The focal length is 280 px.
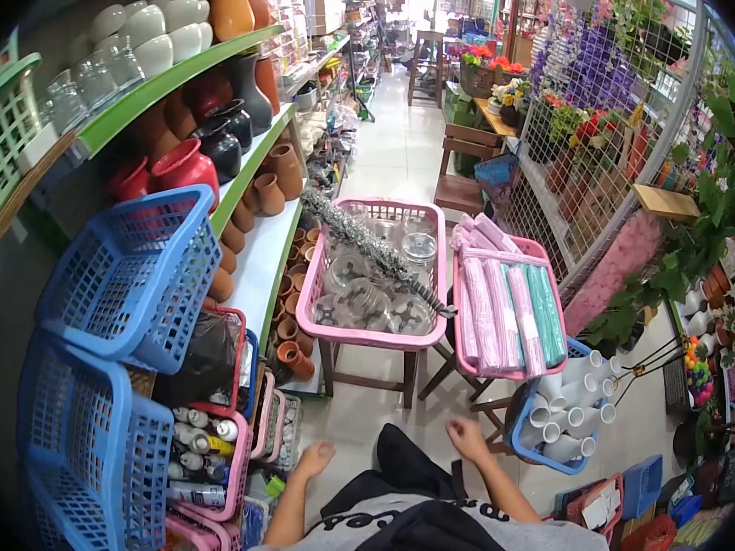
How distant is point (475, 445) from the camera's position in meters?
0.449

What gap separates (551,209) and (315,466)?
1281 mm

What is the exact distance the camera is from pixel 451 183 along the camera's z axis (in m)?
1.714

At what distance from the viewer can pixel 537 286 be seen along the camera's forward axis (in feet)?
2.240

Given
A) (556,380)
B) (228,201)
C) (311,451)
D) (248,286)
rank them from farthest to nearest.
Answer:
(248,286), (556,380), (228,201), (311,451)

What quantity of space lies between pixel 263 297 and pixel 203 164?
508 millimetres

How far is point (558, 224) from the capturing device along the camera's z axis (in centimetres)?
97.7

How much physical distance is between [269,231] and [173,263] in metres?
0.821

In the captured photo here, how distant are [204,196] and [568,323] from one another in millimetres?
1129

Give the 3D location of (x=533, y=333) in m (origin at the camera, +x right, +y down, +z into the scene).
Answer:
(0.391, 0.138, 0.574)

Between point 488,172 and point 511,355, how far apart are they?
1.132 m

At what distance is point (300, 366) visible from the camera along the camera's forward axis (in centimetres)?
110.8

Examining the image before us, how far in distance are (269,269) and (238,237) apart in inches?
7.02

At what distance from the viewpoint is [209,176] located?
1.673ft

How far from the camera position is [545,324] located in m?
0.617

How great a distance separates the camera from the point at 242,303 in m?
0.896

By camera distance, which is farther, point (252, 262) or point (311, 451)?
point (252, 262)

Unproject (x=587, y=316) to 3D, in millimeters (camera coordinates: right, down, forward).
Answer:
(758, 144, 742)

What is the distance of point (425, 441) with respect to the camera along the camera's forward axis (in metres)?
1.264

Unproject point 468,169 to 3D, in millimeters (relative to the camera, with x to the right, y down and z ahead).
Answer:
(844, -883, 2128)

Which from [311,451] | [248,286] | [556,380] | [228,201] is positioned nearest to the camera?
[311,451]

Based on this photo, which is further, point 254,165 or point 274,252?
point 274,252

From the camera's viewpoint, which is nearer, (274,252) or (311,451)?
(311,451)
